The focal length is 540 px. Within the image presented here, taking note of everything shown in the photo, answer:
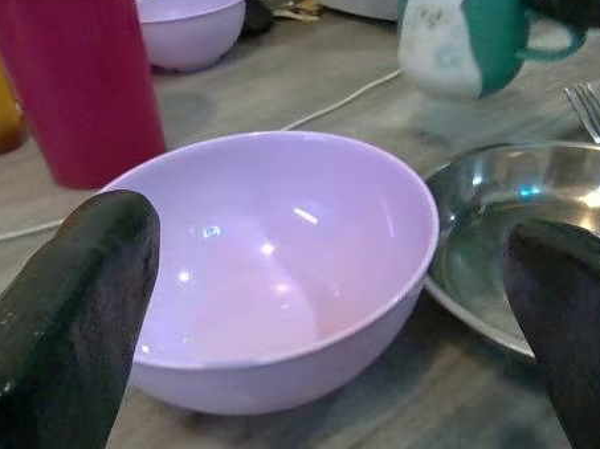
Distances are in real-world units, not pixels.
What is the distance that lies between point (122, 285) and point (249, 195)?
183mm

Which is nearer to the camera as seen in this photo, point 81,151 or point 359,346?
point 359,346

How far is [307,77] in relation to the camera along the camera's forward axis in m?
0.502

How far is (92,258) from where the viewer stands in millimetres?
72

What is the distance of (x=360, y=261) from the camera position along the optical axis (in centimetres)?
23.8

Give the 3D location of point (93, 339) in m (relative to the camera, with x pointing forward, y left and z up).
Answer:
(0.069, 0.027, -0.015)

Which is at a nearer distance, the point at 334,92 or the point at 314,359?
the point at 314,359

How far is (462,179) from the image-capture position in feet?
0.918

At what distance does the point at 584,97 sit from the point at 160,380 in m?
0.335

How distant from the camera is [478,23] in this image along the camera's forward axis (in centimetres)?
28.5

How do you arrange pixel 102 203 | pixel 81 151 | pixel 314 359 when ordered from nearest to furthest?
pixel 102 203
pixel 314 359
pixel 81 151

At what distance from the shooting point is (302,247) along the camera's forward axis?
25.6cm

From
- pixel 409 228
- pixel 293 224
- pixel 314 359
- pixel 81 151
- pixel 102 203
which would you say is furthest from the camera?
pixel 81 151

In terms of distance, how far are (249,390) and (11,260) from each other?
20.6cm

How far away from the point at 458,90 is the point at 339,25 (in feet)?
1.181

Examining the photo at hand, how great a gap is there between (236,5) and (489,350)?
1.388 ft

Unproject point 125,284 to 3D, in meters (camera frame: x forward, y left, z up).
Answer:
(0.081, 0.026, -0.009)

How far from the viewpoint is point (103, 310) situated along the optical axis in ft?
0.237

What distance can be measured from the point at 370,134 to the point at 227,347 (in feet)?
0.728

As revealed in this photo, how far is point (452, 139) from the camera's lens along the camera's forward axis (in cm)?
37.3

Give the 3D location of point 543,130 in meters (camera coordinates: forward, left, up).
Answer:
(0.370, -0.170, 0.066)

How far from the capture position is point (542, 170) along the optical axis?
0.284m

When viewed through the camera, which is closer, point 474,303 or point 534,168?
point 474,303
